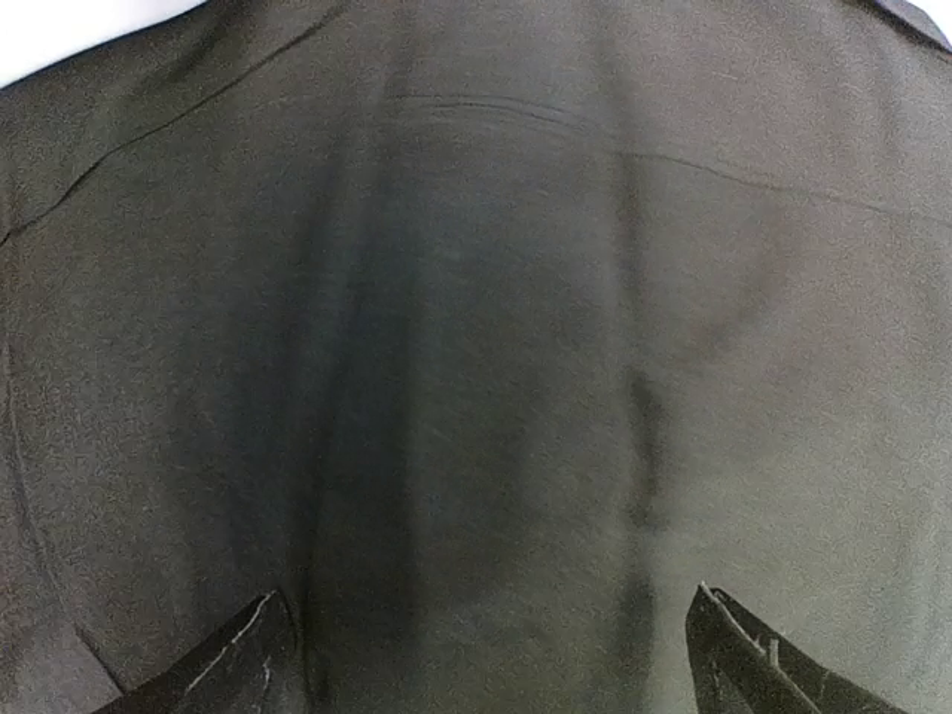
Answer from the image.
- Robot, how far forward along the tool axis is the black cloth at pixel [473, 327] from your fingertips?
- 4.4 centimetres
- In which direction and by how much should the end effector translate sideways to align with the black cloth at pixel [473, 327]?
- left by 0.4 centimetres
- How far above or below the gripper's pointing line is the black cloth at pixel [473, 327] in the wrist camera image?
- up by 4.8 centimetres
